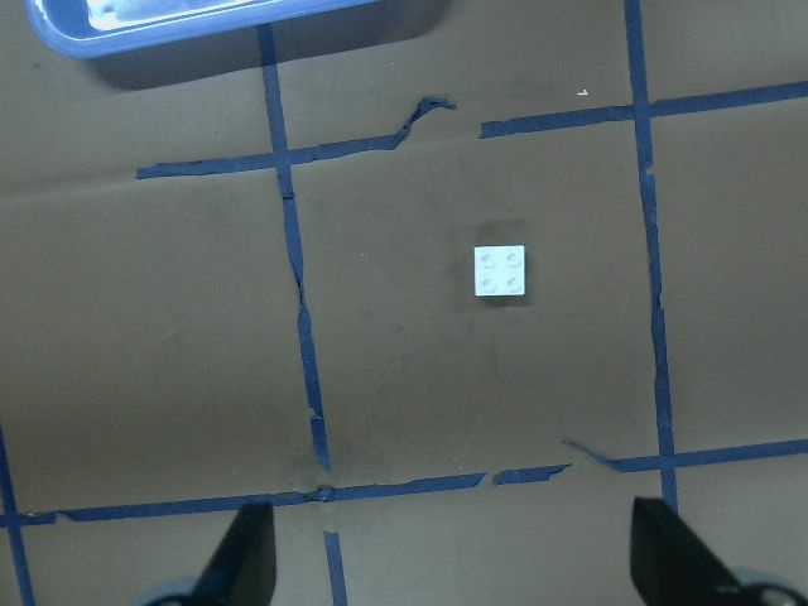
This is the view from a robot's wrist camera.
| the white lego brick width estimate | 3.1cm |
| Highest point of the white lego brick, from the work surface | 2.2cm |
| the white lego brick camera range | 37.6cm |
